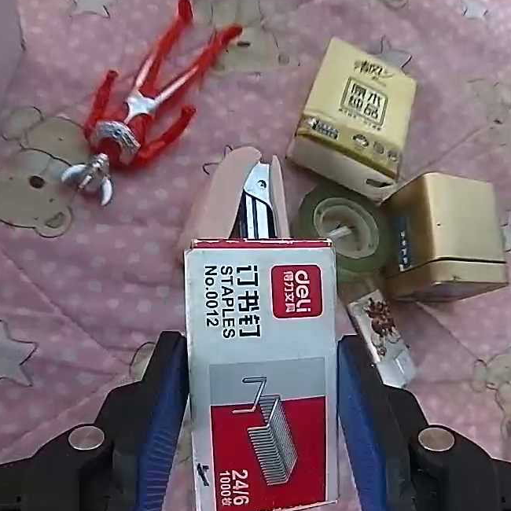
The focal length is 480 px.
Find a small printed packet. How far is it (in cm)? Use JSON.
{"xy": [383, 330], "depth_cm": 21.7}
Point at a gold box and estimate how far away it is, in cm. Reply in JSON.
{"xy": [450, 236], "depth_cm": 20.2}
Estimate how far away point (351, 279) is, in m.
0.219
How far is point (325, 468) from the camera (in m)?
0.111
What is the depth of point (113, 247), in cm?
20.2
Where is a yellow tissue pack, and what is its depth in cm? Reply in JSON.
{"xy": [359, 114], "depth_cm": 22.7}
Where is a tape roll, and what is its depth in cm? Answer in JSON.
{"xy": [343, 228], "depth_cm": 23.0}
